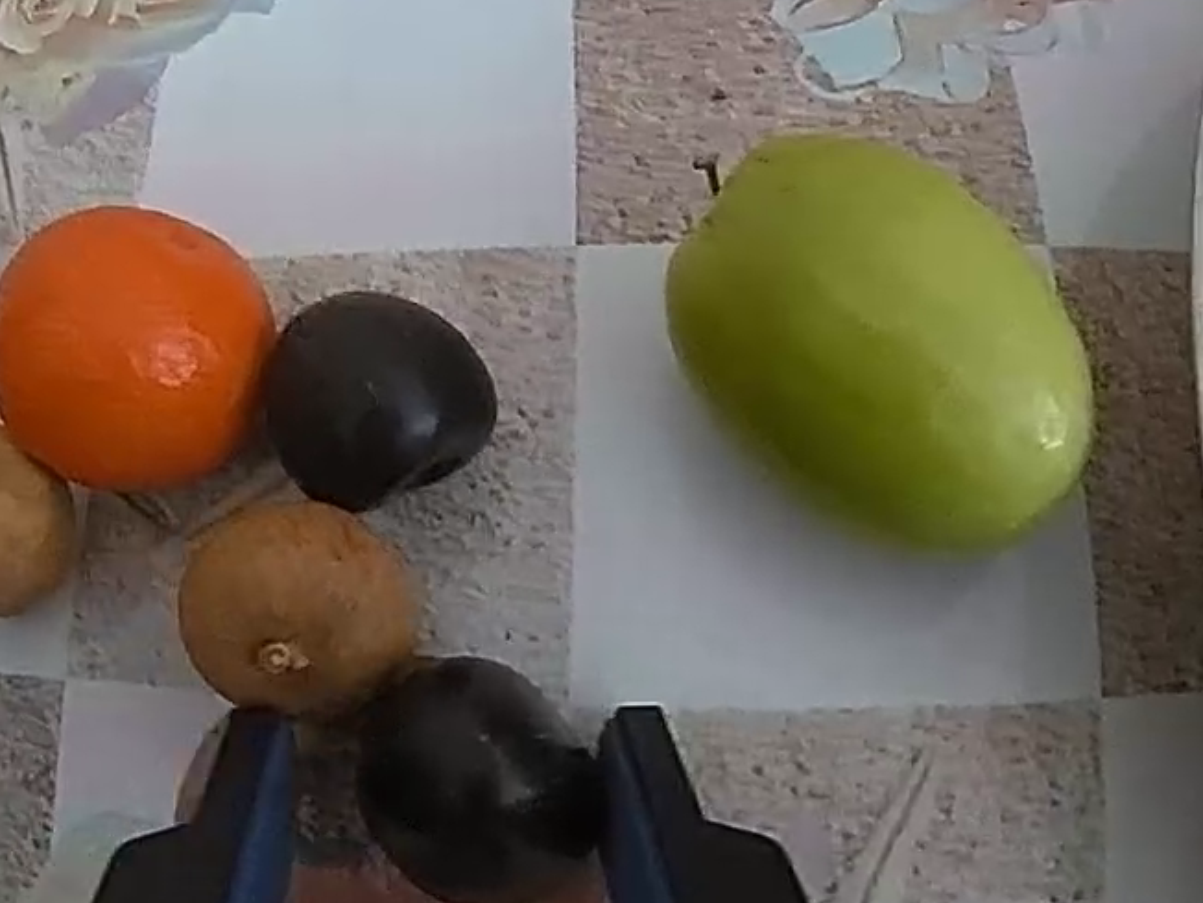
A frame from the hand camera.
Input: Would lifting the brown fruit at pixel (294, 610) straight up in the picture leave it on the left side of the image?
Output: yes
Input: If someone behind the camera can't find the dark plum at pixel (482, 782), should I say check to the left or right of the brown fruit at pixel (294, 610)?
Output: right
